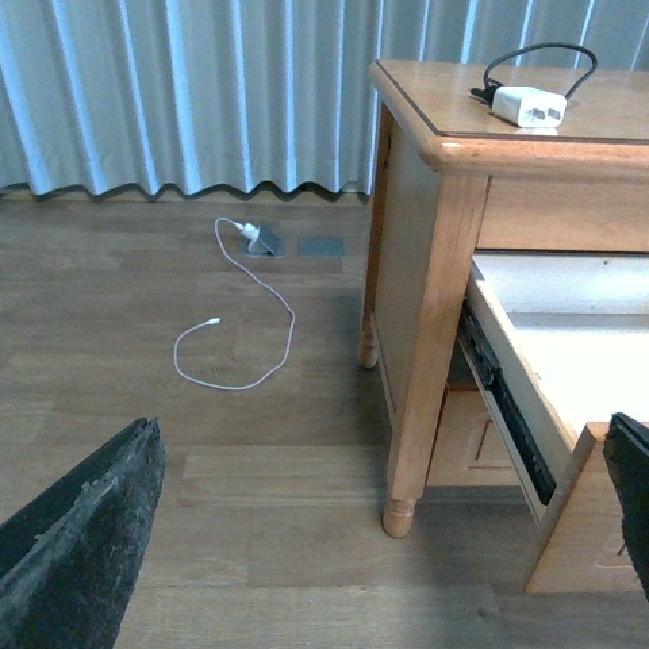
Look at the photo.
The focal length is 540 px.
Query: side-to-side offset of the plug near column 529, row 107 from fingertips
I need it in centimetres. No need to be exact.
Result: 15 centimetres to the right
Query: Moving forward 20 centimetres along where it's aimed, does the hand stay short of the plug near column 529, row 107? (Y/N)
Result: Y
